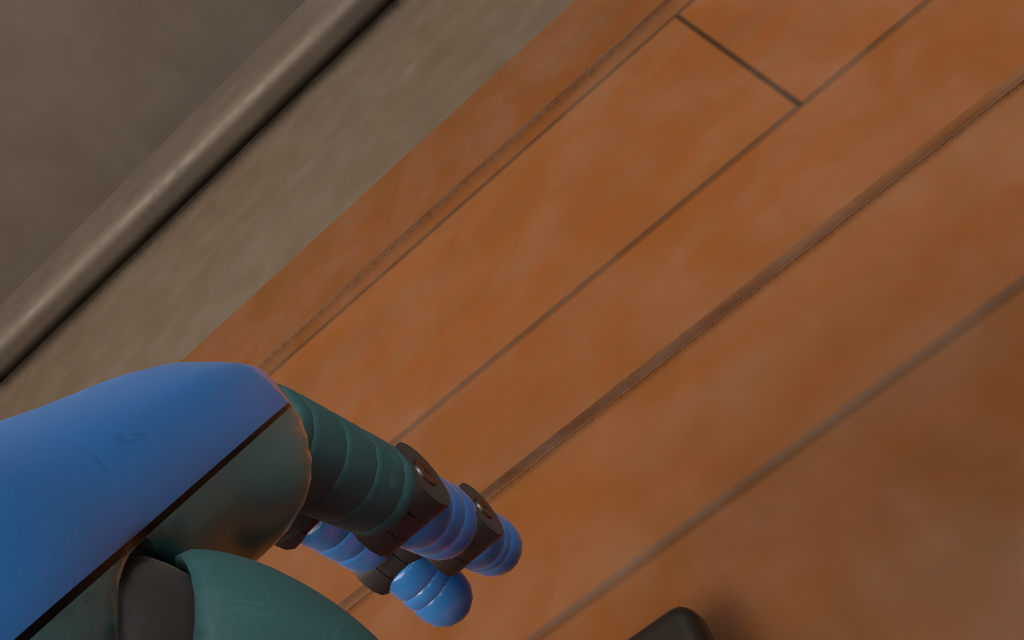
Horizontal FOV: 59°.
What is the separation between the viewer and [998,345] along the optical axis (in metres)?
0.25

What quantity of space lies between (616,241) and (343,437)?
269 mm

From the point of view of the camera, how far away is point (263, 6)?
1.21m

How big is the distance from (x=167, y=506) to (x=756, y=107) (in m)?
0.35

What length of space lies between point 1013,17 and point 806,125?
0.08m

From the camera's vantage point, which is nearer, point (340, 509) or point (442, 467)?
point (340, 509)

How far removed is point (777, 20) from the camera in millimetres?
421

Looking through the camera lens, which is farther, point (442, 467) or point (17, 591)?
point (442, 467)

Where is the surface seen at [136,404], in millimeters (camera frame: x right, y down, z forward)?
(-42, 9, 101)

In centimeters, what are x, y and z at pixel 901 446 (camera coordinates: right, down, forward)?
(11.0, 3.6, 25.5)

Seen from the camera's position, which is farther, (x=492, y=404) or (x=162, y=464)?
(x=492, y=404)

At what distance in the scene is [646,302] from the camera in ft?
1.19

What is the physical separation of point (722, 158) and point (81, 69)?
1086 millimetres

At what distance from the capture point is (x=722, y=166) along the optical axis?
383 mm

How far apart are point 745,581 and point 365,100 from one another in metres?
0.76

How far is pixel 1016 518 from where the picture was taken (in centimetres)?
22.4

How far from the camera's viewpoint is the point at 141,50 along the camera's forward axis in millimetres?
1206

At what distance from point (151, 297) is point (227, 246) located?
0.450ft

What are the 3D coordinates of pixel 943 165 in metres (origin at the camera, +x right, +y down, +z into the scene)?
(0.146, -0.052, 0.305)

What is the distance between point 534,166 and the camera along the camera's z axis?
490 mm

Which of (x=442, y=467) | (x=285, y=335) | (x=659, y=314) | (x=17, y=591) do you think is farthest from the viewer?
(x=285, y=335)

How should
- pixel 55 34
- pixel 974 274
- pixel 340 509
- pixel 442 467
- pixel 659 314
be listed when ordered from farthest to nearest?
pixel 55 34 → pixel 442 467 → pixel 659 314 → pixel 974 274 → pixel 340 509

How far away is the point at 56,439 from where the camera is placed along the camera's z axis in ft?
0.28
